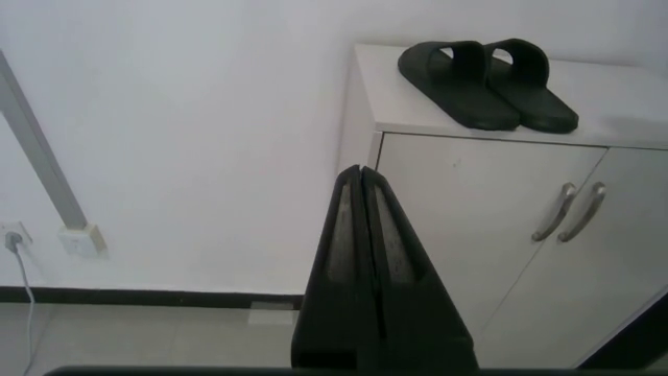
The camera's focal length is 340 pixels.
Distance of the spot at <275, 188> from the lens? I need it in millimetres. 776 mm
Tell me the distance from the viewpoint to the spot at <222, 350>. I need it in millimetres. 947 mm
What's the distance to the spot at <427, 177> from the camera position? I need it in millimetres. 403 mm
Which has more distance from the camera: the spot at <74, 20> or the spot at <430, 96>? the spot at <74, 20>
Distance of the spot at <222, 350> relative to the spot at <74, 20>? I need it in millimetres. 835 mm
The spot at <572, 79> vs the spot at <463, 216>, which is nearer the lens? the spot at <463, 216>
